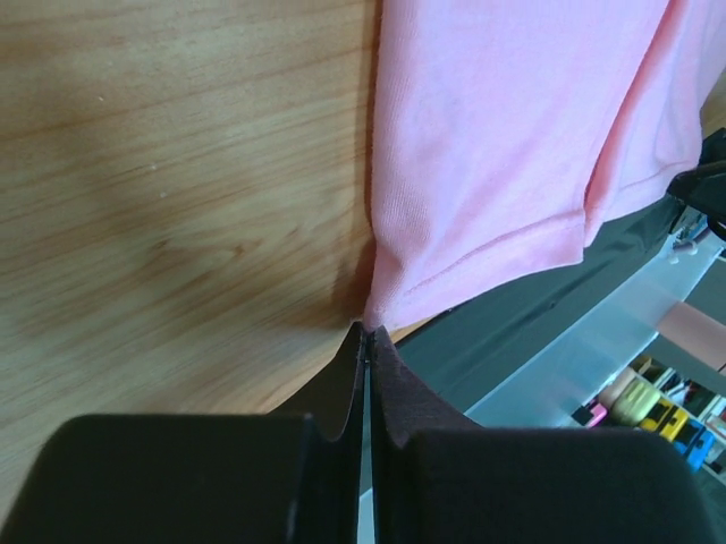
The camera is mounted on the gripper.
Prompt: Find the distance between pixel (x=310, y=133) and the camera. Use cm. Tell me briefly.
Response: Somewhere near 9.5 centimeters.

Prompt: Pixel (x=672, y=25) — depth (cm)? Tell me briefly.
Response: 16.0 centimeters from the camera.

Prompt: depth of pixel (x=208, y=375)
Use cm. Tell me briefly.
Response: Close to 12.1 centimeters.

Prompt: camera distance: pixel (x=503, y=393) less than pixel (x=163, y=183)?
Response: No

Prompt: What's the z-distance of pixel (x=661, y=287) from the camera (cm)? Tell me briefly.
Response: 52.1 centimeters, roughly.

